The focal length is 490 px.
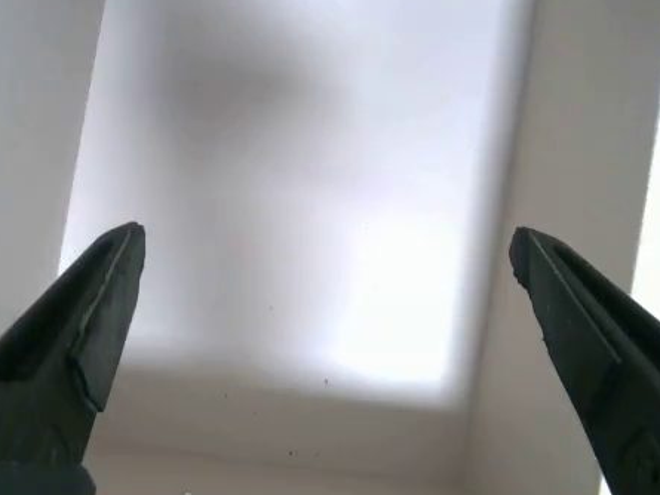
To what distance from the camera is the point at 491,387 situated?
0.35 m

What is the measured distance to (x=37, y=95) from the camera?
0.25 m

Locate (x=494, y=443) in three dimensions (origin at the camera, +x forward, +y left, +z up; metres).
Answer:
(0.341, -0.113, -0.136)

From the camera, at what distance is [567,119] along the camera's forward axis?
0.31 metres

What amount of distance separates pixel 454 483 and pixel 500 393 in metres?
0.09

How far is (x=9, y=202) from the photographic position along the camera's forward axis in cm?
24.1

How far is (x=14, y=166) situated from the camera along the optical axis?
0.24m

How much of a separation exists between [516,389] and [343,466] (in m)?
0.13

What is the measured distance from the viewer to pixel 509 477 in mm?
323

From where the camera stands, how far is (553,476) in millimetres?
286

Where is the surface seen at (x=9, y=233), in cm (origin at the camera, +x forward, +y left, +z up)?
(24.3, 16.9, 0.8)

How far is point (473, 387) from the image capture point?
363mm

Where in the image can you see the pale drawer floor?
(298, 208)
